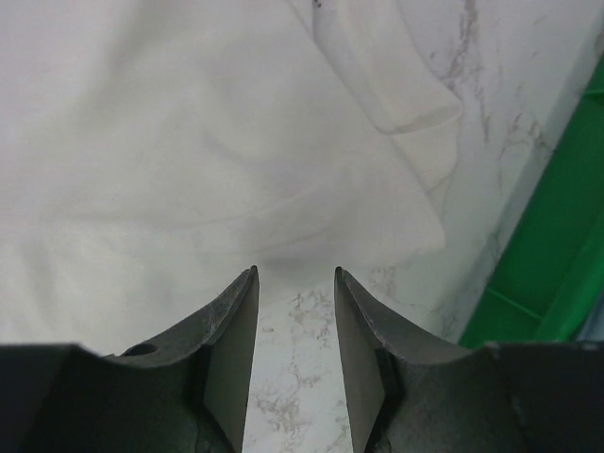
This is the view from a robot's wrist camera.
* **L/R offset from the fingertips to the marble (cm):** right 12.1
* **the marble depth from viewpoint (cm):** 19.9
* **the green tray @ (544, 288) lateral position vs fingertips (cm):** right 13.4
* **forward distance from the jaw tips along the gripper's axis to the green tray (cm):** 2.2
